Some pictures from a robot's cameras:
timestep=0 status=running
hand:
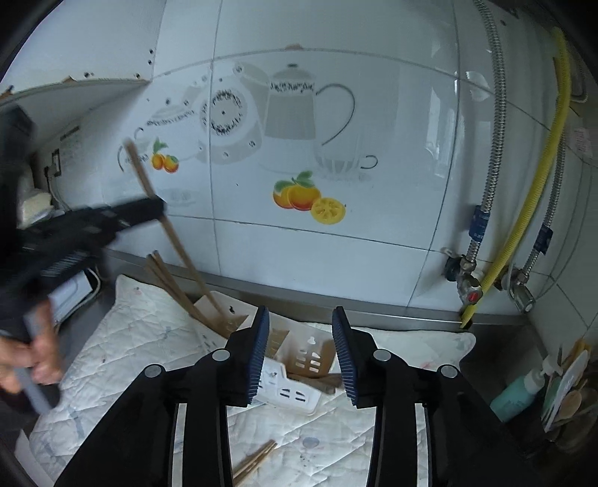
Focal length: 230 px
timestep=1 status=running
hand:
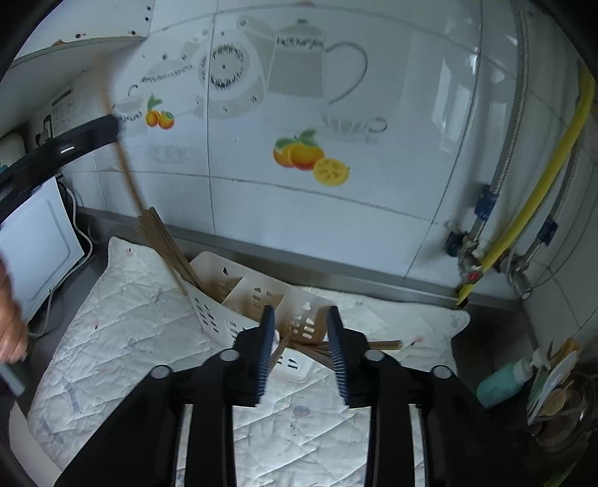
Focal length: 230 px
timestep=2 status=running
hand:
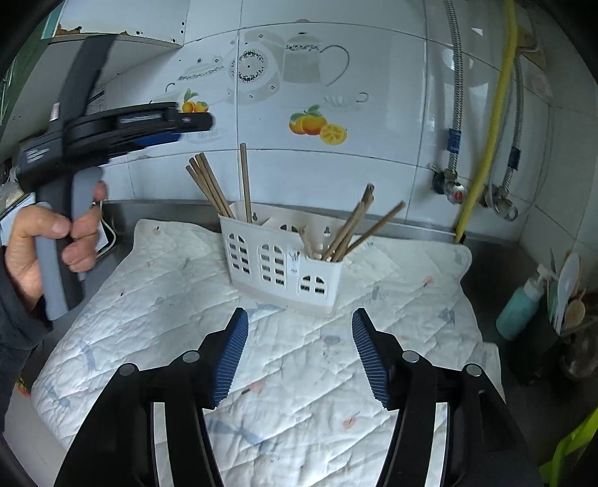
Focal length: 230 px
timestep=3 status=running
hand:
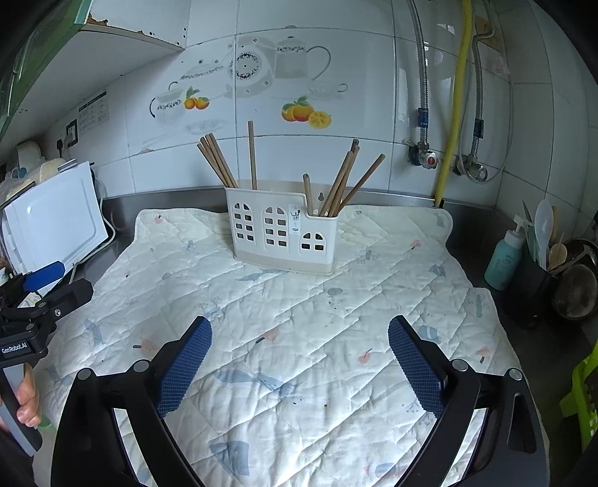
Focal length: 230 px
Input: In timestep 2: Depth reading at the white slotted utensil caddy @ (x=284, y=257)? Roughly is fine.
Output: As far as I can tell, the white slotted utensil caddy @ (x=284, y=257) is 32 centimetres from the camera.
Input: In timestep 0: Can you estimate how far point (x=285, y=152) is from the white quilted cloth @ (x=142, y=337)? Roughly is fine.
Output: The segment joining the white quilted cloth @ (x=142, y=337) and point (x=285, y=152) has a length of 44 centimetres.
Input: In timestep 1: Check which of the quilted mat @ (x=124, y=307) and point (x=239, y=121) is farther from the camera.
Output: Of the quilted mat @ (x=124, y=307) and point (x=239, y=121), the one with the larger depth is the quilted mat @ (x=124, y=307).
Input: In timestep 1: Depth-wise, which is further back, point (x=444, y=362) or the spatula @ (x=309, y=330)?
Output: Of point (x=444, y=362) and the spatula @ (x=309, y=330), the more remote from the camera is point (x=444, y=362).
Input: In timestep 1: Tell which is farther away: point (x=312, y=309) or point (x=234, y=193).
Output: Seen from the camera, of point (x=312, y=309) and point (x=234, y=193) the further one is point (x=234, y=193).
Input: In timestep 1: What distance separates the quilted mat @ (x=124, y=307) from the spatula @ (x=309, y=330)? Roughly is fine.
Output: The quilted mat @ (x=124, y=307) and the spatula @ (x=309, y=330) sit about 37 centimetres from each other.
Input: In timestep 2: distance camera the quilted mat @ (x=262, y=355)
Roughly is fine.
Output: The distance between the lens and the quilted mat @ (x=262, y=355) is 29 centimetres.
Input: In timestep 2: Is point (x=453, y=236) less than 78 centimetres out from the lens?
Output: yep
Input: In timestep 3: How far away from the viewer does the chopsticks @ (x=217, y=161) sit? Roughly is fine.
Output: The photo places the chopsticks @ (x=217, y=161) at a depth of 33 centimetres.
